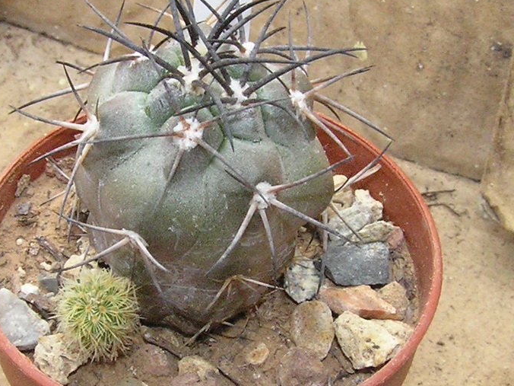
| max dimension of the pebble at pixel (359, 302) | 18mm |
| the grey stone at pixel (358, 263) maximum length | 14mm |
